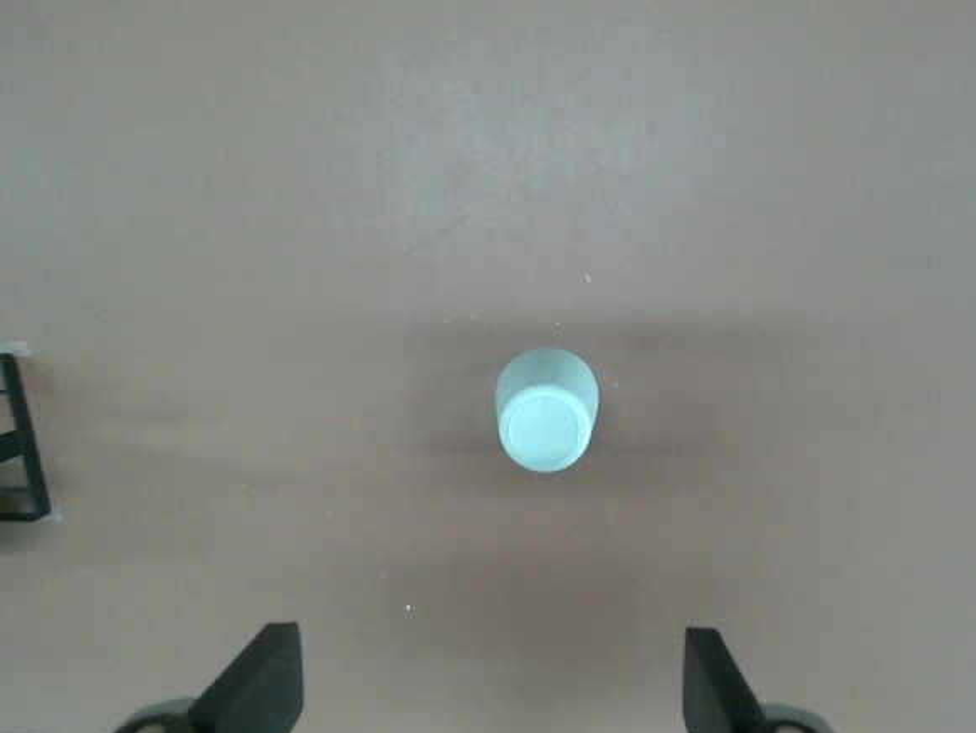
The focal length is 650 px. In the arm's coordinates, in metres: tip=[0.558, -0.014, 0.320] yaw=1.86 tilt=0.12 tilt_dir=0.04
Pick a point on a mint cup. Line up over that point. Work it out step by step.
Mint cup: pixel (548, 412)
Spot straight below the gripper: (531, 413)
Offset right in the image ≈ 0.009 m
Offset up in the image ≈ 0.000 m
Image right, in the arm's axes = (cos(yaw), sin(yaw)) = (cos(1.86), sin(1.86)) = (-0.285, 0.958)
Image up, in the arm's axes = (-sin(yaw), cos(yaw)) = (-0.958, -0.285)
Move = offset right * image right + offset up * image up = 0.009 * (-0.285, 0.958) + 0.000 * (-0.958, -0.285) = (-0.003, 0.009) m
Goal = tip + move = (0.558, -0.014) + (-0.003, 0.009) = (0.555, -0.005) m
Distance to move = sqrt((-0.003)^2 + 0.009^2) = 0.009 m
Lined up already (within 0.02 m)? 0.009 < 0.02, so yes
